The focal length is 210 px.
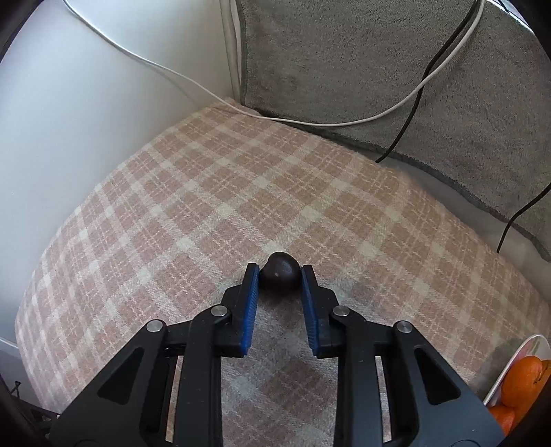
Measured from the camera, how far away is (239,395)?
86 millimetres

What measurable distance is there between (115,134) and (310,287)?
0.254 m

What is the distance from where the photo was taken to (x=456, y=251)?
0.411 ft

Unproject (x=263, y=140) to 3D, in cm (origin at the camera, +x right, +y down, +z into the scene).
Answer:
(-1.4, -7.8, 20.7)

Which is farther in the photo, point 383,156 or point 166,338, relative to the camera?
point 383,156

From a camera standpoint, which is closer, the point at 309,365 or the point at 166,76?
the point at 309,365

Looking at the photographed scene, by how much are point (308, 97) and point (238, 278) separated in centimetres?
20.0

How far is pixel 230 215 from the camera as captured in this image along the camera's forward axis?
0.507 ft

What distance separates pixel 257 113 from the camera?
0.250 m

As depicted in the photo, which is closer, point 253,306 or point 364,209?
point 253,306

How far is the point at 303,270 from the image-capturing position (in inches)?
4.49

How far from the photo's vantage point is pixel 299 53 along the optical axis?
0.559 feet

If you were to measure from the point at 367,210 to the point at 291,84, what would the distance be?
166 millimetres

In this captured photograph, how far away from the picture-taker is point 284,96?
0.746 ft

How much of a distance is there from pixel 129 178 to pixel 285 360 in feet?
0.729

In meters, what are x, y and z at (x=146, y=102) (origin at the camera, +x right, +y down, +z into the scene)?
(-0.154, -0.135, 0.188)

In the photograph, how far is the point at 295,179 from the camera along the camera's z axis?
17.2cm
